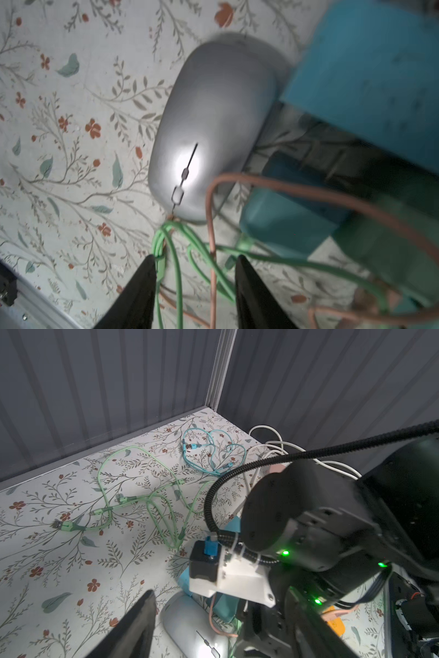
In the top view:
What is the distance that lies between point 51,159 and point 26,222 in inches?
4.46

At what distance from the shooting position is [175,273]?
16.8 cm

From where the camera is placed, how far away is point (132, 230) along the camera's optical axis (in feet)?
0.549

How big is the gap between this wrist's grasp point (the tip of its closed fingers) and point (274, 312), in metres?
0.043

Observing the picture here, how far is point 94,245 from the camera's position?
18.7 cm

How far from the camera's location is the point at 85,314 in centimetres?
22.9

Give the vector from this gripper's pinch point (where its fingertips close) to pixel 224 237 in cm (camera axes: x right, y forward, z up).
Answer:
(1.4, 5.0, -0.4)

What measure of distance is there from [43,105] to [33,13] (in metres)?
0.069

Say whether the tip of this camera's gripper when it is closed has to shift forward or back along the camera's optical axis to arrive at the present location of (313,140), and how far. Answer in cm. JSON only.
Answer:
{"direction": "forward", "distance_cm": 1.8}

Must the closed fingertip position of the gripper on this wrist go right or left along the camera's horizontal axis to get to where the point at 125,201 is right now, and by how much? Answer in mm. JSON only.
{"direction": "left", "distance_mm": 75}

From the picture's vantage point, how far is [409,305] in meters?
0.117

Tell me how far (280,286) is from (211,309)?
0.061 meters

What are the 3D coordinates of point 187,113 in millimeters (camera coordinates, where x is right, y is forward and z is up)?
(-18, 100, 27)

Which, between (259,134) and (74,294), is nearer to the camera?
(259,134)

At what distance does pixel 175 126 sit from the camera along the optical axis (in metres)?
0.103

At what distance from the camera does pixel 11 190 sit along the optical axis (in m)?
0.200

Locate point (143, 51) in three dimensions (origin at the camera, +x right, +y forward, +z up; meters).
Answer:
(-0.053, 0.120, 0.073)

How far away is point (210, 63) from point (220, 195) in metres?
0.070

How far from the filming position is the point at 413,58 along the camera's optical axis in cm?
5.4

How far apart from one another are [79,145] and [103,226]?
0.079 metres

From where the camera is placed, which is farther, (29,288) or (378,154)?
(29,288)

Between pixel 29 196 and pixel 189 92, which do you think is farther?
pixel 29 196

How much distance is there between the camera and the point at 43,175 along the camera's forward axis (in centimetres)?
17.8

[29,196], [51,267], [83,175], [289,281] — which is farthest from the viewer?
[51,267]

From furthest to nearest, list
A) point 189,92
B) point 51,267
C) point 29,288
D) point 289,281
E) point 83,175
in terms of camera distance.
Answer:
point 29,288 → point 51,267 → point 83,175 → point 289,281 → point 189,92

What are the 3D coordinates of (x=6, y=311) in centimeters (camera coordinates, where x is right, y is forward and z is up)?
(-38.2, 29.1, -24.9)

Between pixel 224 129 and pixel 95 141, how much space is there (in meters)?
0.122
